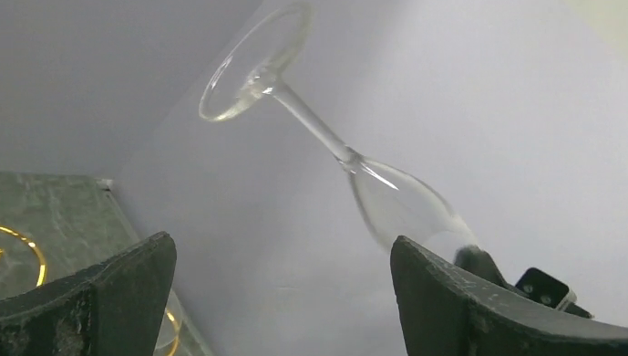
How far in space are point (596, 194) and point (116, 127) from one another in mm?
873

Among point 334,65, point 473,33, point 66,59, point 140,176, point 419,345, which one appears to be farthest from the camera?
point 140,176

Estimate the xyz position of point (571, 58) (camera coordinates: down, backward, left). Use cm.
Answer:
(-18.6, -63.8, -40.2)

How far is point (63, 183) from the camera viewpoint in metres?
0.778

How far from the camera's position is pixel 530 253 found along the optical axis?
63.9cm

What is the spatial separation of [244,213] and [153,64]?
1.089ft

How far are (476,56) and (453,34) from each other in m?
0.054

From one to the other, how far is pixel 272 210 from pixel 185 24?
379 mm

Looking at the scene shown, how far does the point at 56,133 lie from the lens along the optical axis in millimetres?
705

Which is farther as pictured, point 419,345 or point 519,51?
point 519,51

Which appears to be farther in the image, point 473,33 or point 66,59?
point 473,33

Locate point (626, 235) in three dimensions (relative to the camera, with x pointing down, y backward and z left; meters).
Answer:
(0.088, -0.608, -0.474)

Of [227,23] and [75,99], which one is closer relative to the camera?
[75,99]

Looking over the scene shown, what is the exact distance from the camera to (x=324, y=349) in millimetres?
722

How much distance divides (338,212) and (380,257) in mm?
111

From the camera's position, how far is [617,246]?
610 mm

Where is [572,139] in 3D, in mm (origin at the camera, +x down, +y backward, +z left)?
(-60, -631, -404)

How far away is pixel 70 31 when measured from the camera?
58.1cm

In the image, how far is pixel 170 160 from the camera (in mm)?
863

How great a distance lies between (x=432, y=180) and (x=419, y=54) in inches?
8.63

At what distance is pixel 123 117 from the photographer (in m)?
0.786

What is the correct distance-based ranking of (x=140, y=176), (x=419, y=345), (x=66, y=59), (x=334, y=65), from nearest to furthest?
(x=419, y=345) < (x=66, y=59) < (x=334, y=65) < (x=140, y=176)

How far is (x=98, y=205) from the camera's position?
81.1 cm
